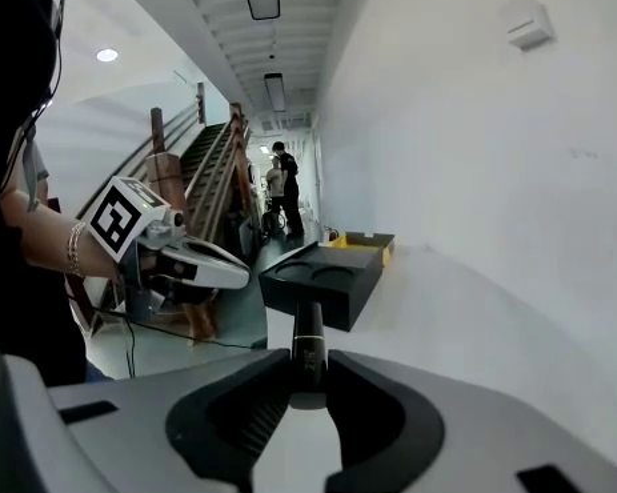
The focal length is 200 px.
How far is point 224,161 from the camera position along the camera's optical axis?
2384 mm

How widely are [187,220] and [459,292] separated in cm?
138.2

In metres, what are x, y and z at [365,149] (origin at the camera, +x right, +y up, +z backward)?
(0.375, 0.638, -1.228)

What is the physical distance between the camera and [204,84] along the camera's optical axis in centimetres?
371.5

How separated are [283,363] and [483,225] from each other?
588 mm

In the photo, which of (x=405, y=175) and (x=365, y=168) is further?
(x=365, y=168)

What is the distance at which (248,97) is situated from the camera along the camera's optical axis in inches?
110.99

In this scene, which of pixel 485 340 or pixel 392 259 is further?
pixel 392 259

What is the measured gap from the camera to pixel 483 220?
16.80 inches

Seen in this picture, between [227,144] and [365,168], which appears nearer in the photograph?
[365,168]

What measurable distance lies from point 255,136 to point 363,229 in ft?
12.71

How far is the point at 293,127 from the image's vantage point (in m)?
4.07

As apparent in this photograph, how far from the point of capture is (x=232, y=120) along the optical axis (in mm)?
2608

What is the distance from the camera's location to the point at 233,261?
241mm

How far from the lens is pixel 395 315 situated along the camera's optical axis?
1.175 ft

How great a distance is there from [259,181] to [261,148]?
86.1 cm

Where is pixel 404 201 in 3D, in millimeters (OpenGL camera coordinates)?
(429, 202, -840)
